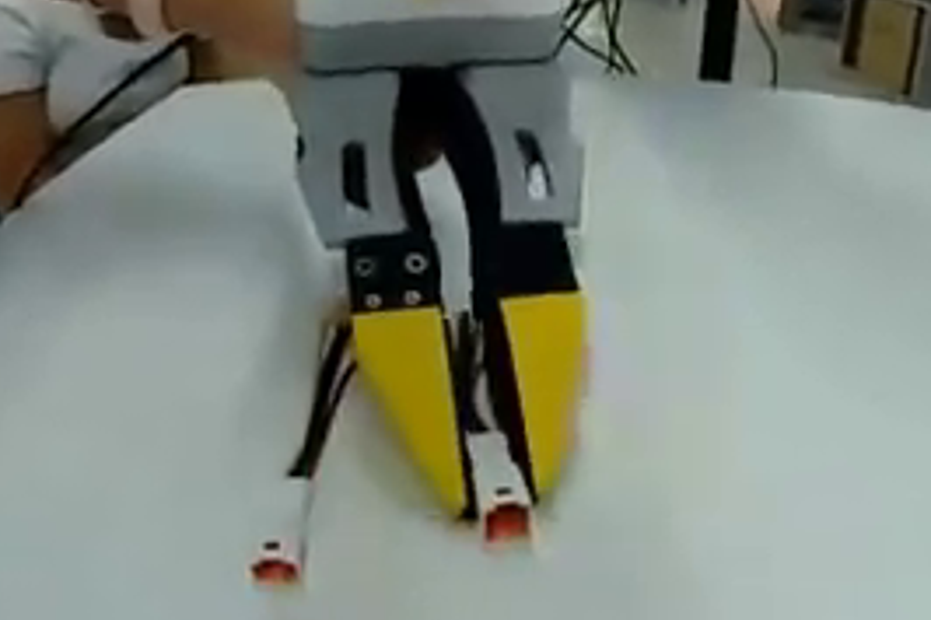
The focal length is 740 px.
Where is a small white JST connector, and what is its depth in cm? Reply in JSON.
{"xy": [502, 495], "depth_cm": 16.1}
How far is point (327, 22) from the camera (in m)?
0.180
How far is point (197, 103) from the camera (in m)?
0.492
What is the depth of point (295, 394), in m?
0.203
